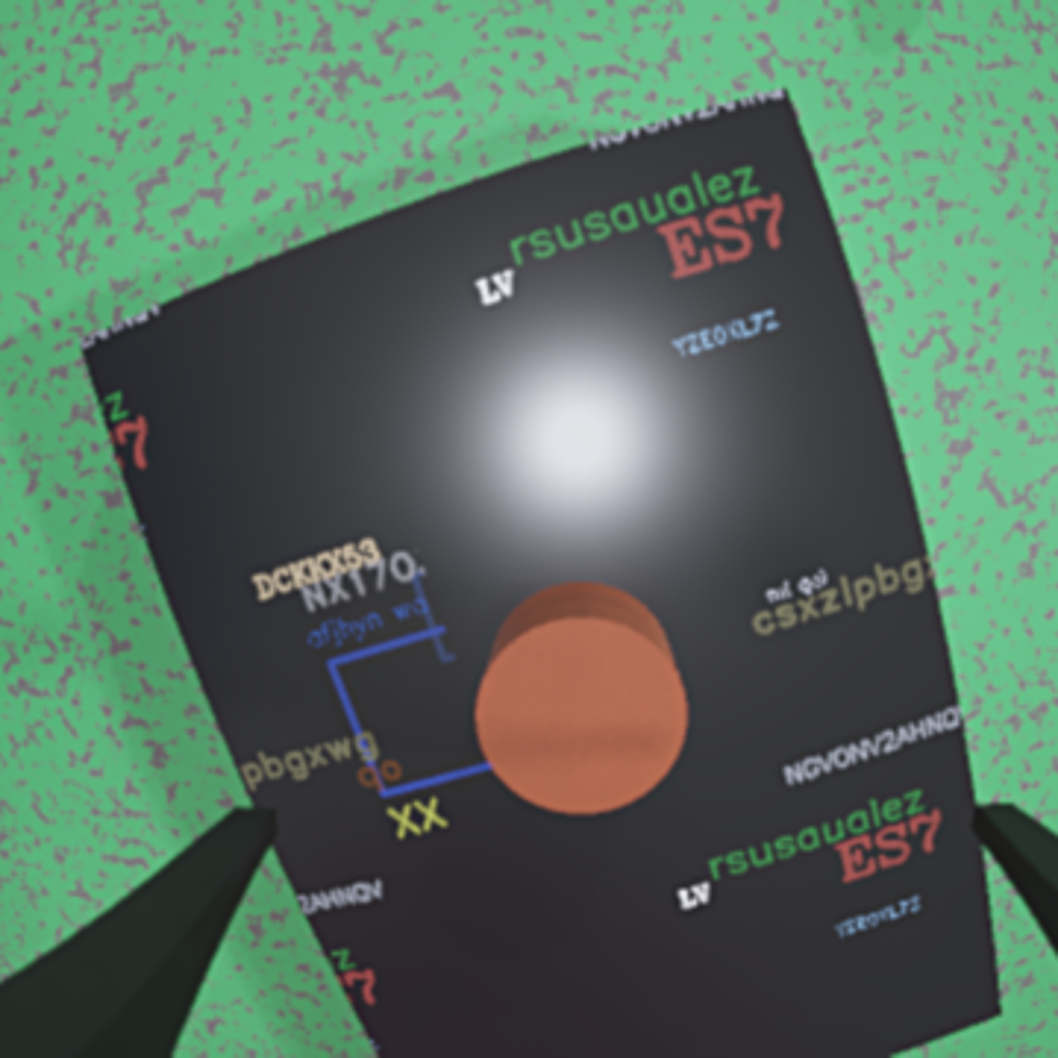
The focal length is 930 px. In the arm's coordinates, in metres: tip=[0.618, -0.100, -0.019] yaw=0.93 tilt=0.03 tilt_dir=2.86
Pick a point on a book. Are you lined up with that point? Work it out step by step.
Book: pixel (524, 456)
Spot straight below the gripper: (622, 736)
Offset right in the picture ≈ -0.018 m
Offset up in the picture ≈ 0.044 m
Picture right, in the arm's axes = (cos(yaw), sin(yaw)) = (cos(0.93), sin(0.93)) = (0.598, 0.802)
Picture up, in the arm's axes = (-sin(yaw), cos(yaw)) = (-0.802, 0.598)
Move = offset right * picture right + offset up * picture up = -0.018 * (0.598, 0.802) + 0.044 * (-0.802, 0.598) = (-0.046, 0.012) m
Target = tip + move = (0.618, -0.100) + (-0.046, 0.012) = (0.572, -0.088) m
Distance to move = sqrt((-0.046)^2 + 0.012^2) = 0.048 m
Lined up (within 0.02 m)? 0.048 >= 0.02, so no
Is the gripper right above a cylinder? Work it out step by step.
Cylinder: pixel (580, 700)
Spot straight below the gripper: (622, 736)
Offset right in the picture ≈ -0.007 m
Offset up in the picture ≈ 0.006 m
Picture right, in the arm's axes = (cos(yaw), sin(yaw)) = (cos(0.93), sin(0.93)) = (0.598, 0.802)
Picture up, in the arm's axes = (-sin(yaw), cos(yaw)) = (-0.802, 0.598)
Move = offset right * picture right + offset up * picture up = -0.007 * (0.598, 0.802) + 0.006 * (-0.802, 0.598) = (-0.009, -0.002) m
Target = tip + move = (0.618, -0.100) + (-0.009, -0.002) = (0.609, -0.102) m
Distance to move = sqrt((-0.009)^2 + (-0.002)^2) = 0.009 m
Lined up (within 0.02 m)? 0.009 < 0.02, so yes
